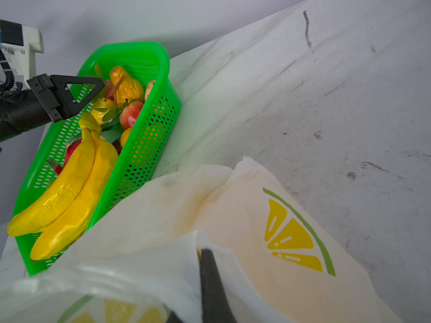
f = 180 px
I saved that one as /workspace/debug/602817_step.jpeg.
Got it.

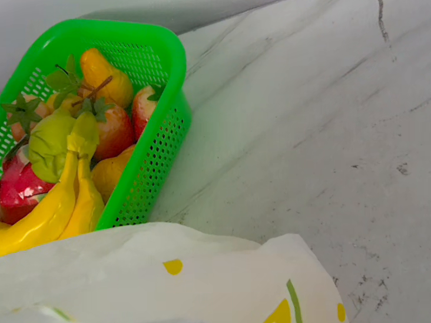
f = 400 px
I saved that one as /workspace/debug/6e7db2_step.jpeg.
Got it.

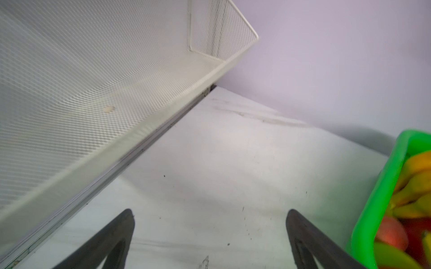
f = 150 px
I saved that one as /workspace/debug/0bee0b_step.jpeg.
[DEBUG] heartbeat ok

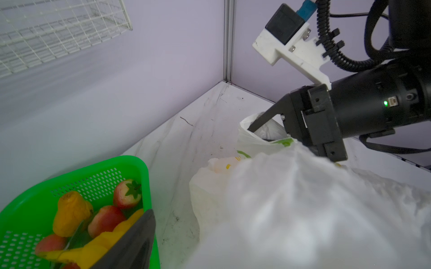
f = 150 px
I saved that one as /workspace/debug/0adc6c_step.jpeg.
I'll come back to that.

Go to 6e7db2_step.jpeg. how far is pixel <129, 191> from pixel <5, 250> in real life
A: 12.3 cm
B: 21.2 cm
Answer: A
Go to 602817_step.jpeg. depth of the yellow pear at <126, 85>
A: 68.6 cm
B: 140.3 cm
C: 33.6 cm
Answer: C
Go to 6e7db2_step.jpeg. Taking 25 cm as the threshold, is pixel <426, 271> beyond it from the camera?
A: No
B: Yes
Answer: B
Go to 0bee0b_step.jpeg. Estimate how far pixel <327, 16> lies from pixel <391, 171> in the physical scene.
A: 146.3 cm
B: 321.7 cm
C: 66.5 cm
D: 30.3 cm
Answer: D
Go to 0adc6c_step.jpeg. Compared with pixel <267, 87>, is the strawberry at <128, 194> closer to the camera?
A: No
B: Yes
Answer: B
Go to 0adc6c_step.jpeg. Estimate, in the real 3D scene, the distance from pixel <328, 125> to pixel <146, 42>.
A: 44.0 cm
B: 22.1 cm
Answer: A
